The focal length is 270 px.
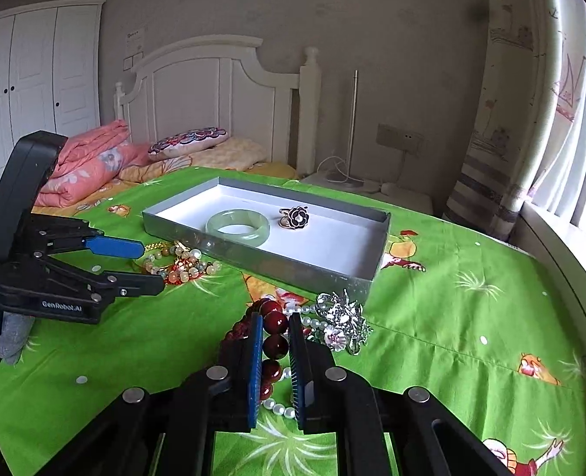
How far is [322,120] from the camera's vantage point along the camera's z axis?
109.3 cm

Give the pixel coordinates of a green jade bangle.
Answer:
[237,227]

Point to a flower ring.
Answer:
(295, 218)

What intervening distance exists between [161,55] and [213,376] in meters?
1.765

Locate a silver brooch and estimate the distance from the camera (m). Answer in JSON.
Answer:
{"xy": [342, 316], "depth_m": 0.208}

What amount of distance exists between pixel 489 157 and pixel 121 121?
160.2cm

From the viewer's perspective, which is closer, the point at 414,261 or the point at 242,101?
the point at 414,261

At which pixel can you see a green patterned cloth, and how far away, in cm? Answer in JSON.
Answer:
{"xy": [466, 316], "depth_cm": 22.4}

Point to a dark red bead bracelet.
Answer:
[274,346]

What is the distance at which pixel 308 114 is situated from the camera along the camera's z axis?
1059mm

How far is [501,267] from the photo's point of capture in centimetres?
31.3

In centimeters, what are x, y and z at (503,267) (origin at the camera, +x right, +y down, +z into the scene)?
(32.2, 3.7, 31.4)

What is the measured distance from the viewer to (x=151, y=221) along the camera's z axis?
30.6cm

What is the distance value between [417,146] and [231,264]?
3.253 feet

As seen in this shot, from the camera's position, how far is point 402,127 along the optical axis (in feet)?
3.173

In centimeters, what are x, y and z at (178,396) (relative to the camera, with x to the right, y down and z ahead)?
(-2.9, 4.1, 5.6)

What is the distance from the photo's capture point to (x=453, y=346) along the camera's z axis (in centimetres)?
19.1

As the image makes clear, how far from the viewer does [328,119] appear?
1.081 metres

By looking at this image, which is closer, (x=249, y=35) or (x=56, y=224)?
(x=56, y=224)

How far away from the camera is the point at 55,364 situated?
13.5cm

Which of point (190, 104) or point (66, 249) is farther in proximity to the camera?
point (190, 104)

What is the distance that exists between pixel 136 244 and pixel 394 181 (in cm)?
105.4

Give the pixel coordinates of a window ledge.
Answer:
(570, 245)
